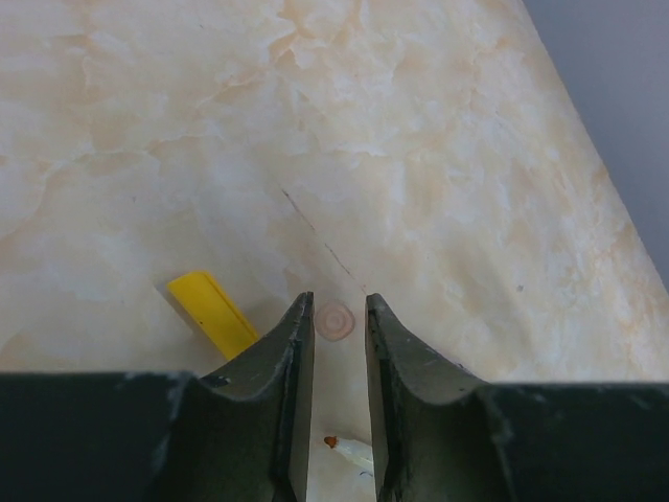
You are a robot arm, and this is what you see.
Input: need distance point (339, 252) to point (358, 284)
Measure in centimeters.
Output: Around 1.6 cm, point to point.
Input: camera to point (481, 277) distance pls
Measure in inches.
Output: The camera is 8.8 in from point (481, 277).
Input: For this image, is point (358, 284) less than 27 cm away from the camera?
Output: Yes.
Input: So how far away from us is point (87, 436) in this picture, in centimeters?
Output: Roughly 3.2 cm from the viewpoint.
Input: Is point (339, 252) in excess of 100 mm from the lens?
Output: Yes.
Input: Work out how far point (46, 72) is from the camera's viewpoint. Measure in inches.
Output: 5.2 in or so.
